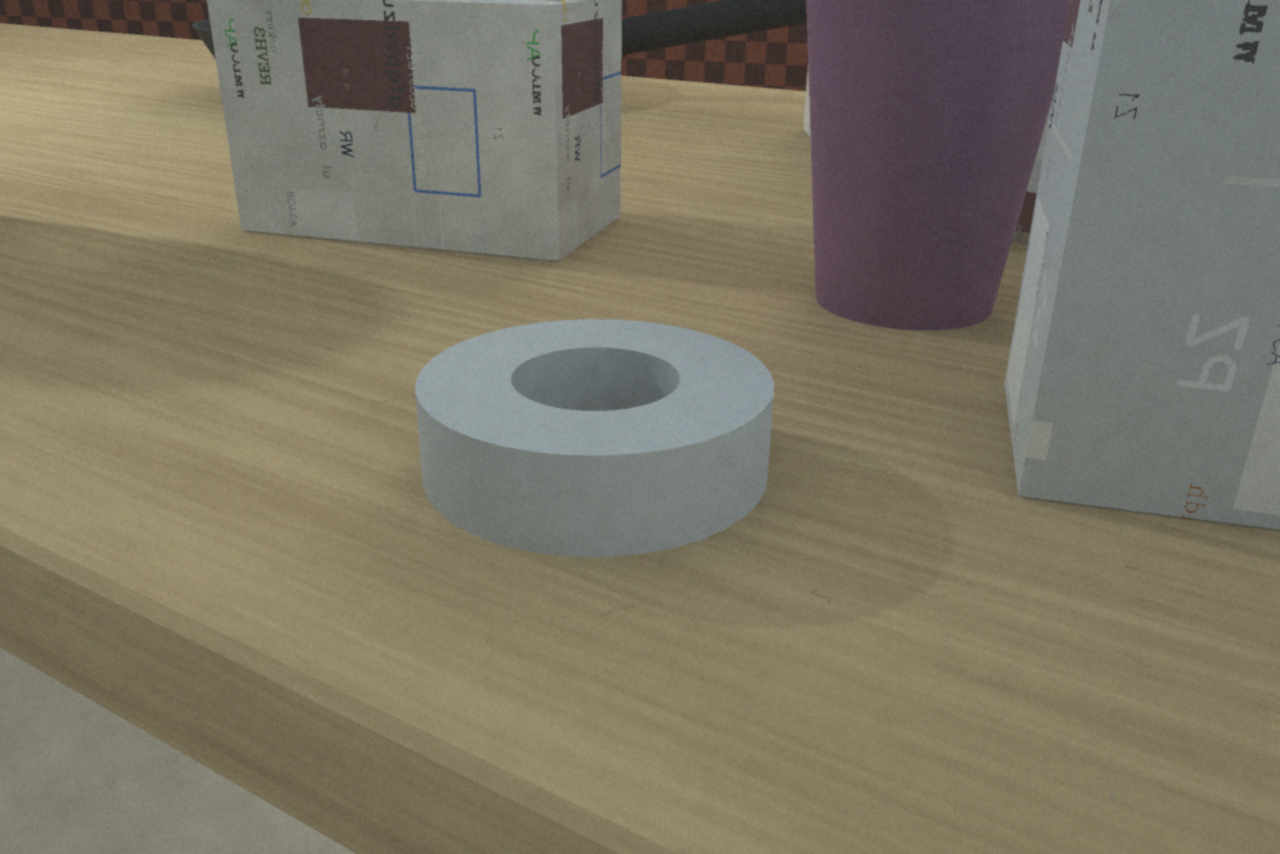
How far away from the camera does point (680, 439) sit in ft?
0.57

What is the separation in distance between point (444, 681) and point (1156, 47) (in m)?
0.14

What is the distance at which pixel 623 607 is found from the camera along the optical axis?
0.16 meters

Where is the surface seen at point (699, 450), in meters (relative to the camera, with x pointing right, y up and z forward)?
(0.010, -0.004, 0.174)

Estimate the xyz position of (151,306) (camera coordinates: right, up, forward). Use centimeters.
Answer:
(-13.6, 3.4, 29.3)

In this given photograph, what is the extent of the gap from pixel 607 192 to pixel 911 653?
25.5 centimetres

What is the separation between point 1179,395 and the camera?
181 mm

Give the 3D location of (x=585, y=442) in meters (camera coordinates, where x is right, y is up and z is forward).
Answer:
(-0.009, -0.003, 0.172)

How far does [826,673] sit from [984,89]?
0.535 ft

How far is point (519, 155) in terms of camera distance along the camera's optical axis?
326mm

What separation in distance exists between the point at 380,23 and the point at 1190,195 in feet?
0.80

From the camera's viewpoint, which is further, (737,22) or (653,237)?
(737,22)

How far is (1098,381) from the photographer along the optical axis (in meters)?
0.18

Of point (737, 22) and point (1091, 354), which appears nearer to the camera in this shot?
point (1091, 354)

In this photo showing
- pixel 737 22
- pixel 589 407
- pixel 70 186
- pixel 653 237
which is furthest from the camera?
pixel 737 22

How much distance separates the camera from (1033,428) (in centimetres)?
19.0

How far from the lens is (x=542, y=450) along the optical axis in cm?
17.0

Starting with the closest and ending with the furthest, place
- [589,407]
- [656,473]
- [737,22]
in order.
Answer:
[656,473] < [589,407] < [737,22]

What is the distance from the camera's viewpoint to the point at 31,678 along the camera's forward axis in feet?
3.55

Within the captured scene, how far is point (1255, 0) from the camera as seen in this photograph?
155 mm

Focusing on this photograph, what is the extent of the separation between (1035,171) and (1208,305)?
18.9 centimetres

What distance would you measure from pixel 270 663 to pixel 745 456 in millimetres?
84

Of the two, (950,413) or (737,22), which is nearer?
(950,413)
